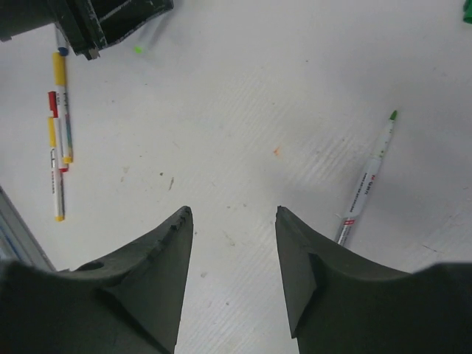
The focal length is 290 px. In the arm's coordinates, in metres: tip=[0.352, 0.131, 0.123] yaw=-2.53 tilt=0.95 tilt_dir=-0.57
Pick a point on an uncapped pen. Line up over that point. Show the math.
Uncapped pen: pixel (365, 184)
Going straight down, the gripper lands at: (292, 196)
Gap right in the image: about 0.056 m
Gap up in the image: about 0.011 m
Image right, in the arm's axes = (cos(yaw), sin(yaw)) = (cos(-2.53), sin(-2.53)) = (-0.819, -0.574)
Image up, in the arm's axes = (-sin(yaw), cos(yaw)) = (0.574, -0.819)
Move = gap right * image right + gap up * image up = 0.056 * (-0.819, -0.574) + 0.011 * (0.574, -0.819) = (-0.040, -0.041) m
New position = tip + move = (0.352, 0.131) + (-0.040, -0.041) = (0.312, 0.090) m
Distance to move = sqrt((-0.040)^2 + (-0.041)^2) = 0.057 m
Already lined up (within 0.02 m)? 0.057 >= 0.02, so no
